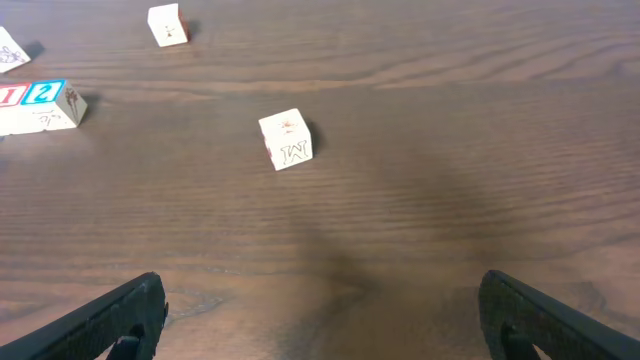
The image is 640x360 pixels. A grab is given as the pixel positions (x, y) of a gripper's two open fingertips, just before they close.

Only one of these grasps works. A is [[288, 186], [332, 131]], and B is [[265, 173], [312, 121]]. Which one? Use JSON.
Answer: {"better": "B", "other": "slips"}

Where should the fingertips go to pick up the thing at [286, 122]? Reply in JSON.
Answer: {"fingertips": [[254, 157], [319, 134]]}

